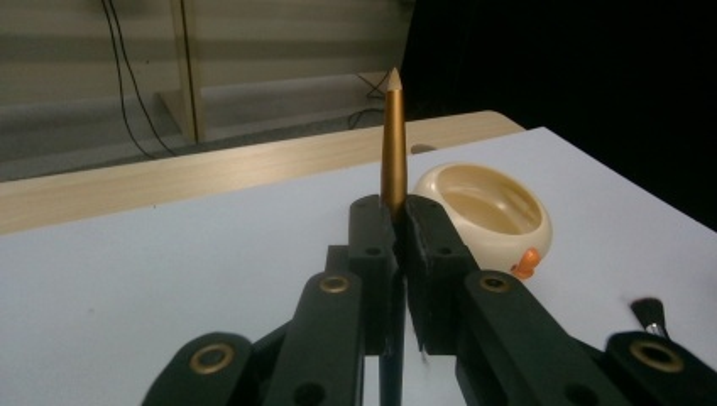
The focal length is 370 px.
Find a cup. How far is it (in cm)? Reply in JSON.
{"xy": [499, 215], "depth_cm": 28.9}
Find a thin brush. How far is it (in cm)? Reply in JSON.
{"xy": [648, 308], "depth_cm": 32.7}
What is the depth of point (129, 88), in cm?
122.6
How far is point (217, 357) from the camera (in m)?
0.06
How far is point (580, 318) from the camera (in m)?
0.32
